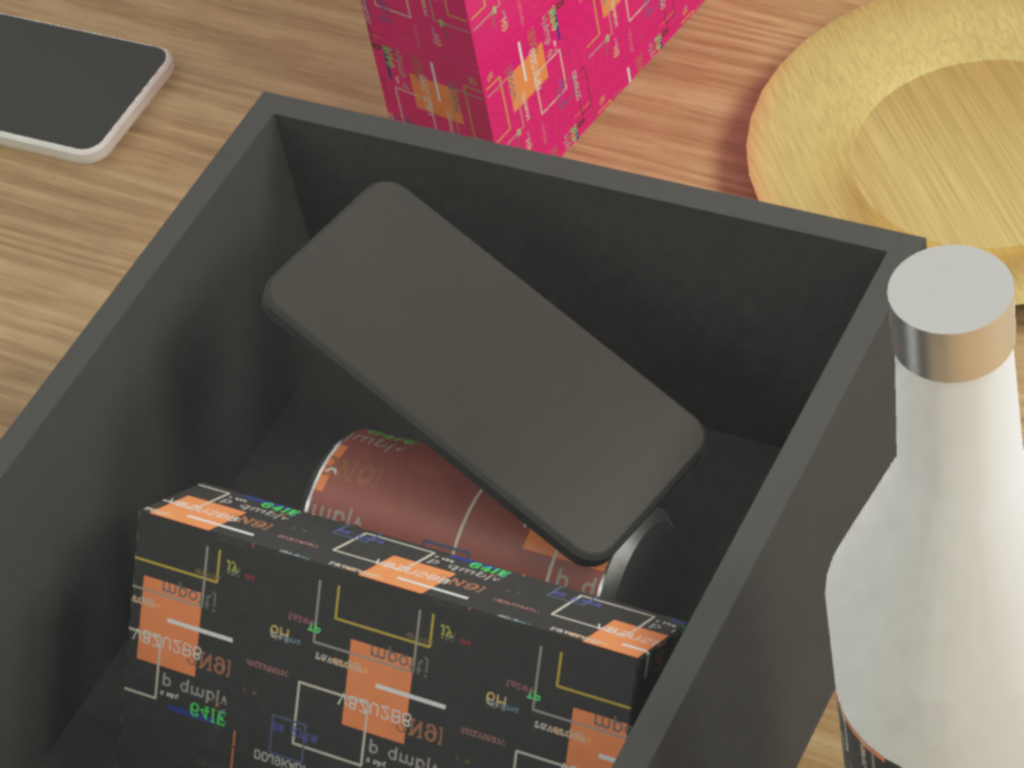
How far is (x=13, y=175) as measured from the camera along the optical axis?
4.011 ft

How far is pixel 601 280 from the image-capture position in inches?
40.25

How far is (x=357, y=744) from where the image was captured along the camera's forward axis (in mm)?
916

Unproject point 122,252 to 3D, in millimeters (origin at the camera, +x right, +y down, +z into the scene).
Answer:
(-163, -55, 1178)

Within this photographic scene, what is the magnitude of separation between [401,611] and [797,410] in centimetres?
19.9

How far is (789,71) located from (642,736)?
426 mm

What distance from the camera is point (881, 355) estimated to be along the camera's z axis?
3.048 feet

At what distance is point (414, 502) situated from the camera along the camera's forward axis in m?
0.968

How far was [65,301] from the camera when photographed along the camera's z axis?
3.817 feet

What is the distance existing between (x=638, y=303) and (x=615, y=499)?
0.354ft

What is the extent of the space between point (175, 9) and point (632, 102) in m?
0.229

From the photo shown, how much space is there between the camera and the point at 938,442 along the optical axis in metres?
0.695

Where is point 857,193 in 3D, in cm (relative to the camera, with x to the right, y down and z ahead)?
(13.8, -7.6, 112.9)

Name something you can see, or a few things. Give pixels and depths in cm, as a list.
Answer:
- phone (486,372): 95.2 cm

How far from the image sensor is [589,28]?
1.159 m

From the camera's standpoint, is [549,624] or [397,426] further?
[397,426]

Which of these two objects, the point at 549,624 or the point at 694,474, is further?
the point at 694,474

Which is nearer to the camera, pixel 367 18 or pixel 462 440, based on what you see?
pixel 462 440
